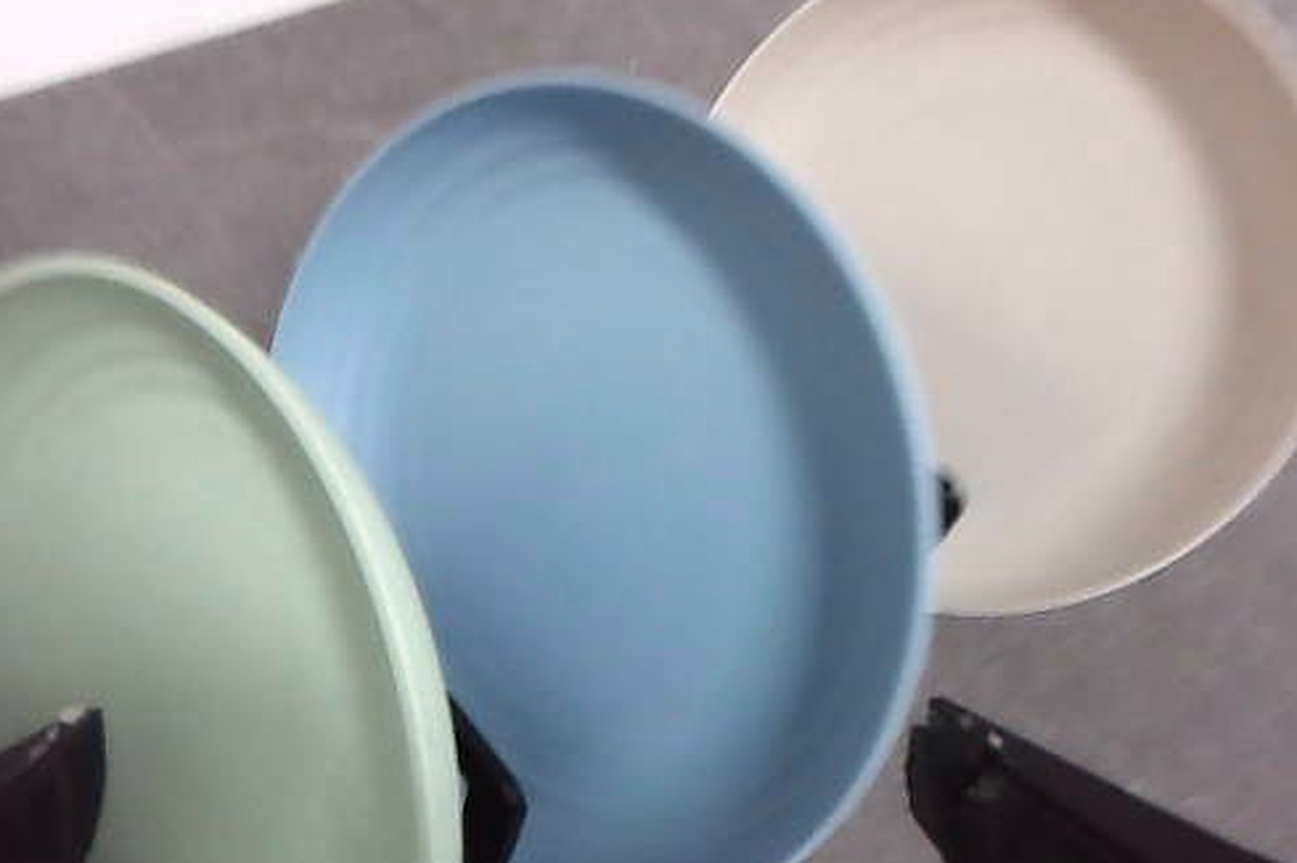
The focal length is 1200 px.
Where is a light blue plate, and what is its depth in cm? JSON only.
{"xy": [610, 369], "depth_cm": 29.9}
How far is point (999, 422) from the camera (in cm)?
36.4
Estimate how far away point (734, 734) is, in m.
0.271
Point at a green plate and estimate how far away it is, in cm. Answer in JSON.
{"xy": [115, 520], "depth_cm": 25.8}
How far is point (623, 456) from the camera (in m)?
0.300
